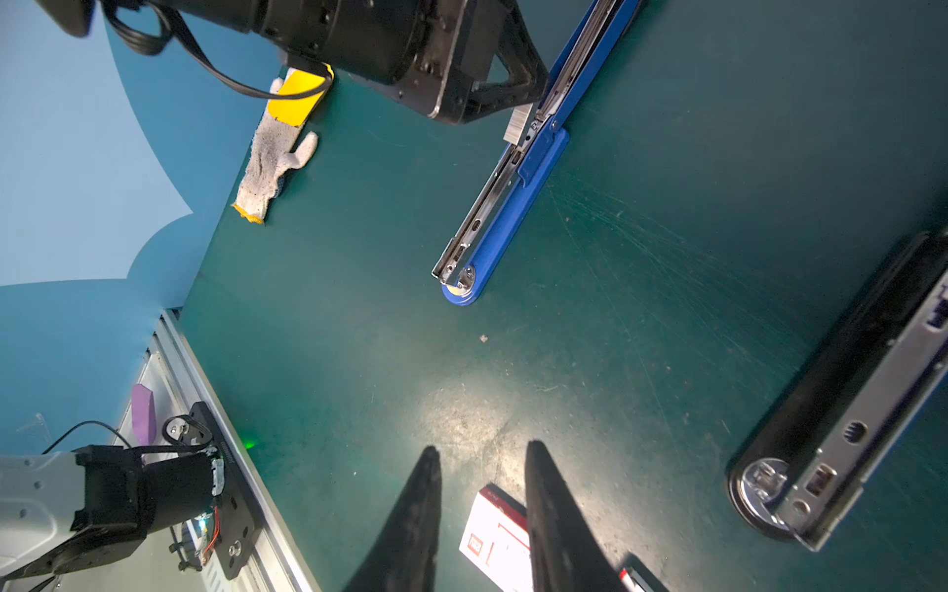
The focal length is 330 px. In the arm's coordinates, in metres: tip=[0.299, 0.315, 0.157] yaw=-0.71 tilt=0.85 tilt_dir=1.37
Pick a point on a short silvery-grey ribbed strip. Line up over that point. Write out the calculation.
Short silvery-grey ribbed strip: at (517, 122)
Going straight down, the gripper lands at: (581, 404)
Offset right in the image ≈ -0.018 m
Offset up in the image ≈ 0.173 m
Image right, in the arm's axes = (cos(yaw), sin(yaw)) = (cos(-0.71), sin(-0.71)) = (0.758, -0.652)
Image up, in the arm's axes = (-sin(yaw), cos(yaw)) = (0.652, 0.758)
Move = offset right * image right + offset up * image up = -0.018 * (0.758, -0.652) + 0.173 * (0.652, 0.758) = (0.099, 0.143) m
New position = tip + move = (0.299, 0.315) + (0.099, 0.143) = (0.398, 0.458) m
Length of the move = sqrt(0.099^2 + 0.143^2) = 0.174 m
Lined up already (within 0.02 m)? 0.174 >= 0.02, so no
